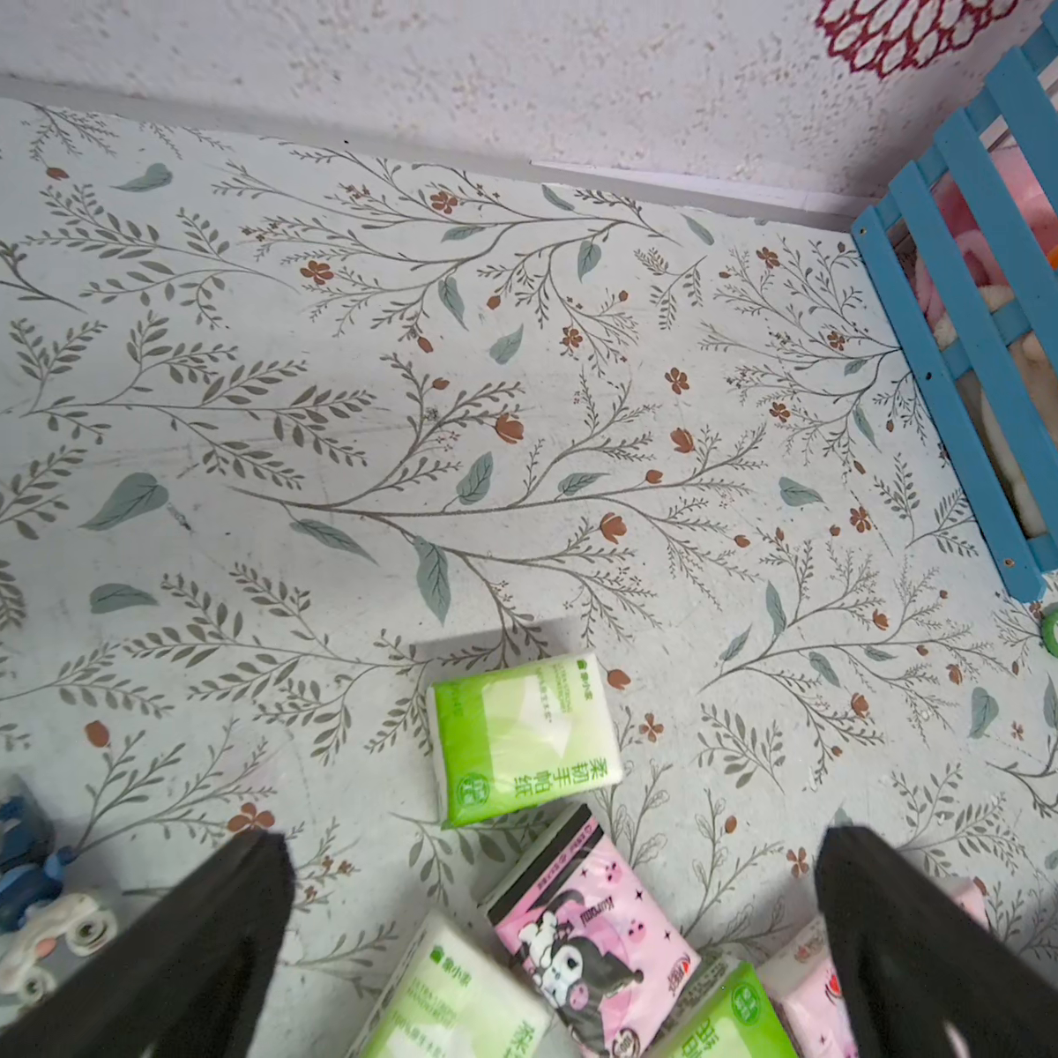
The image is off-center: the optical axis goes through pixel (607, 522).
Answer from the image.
What is the 3D position of the small blue toy relative to the camera, given as x, y, z in meters with axes x right, y up, z forward?
Answer:
(-0.178, -0.108, 0.189)
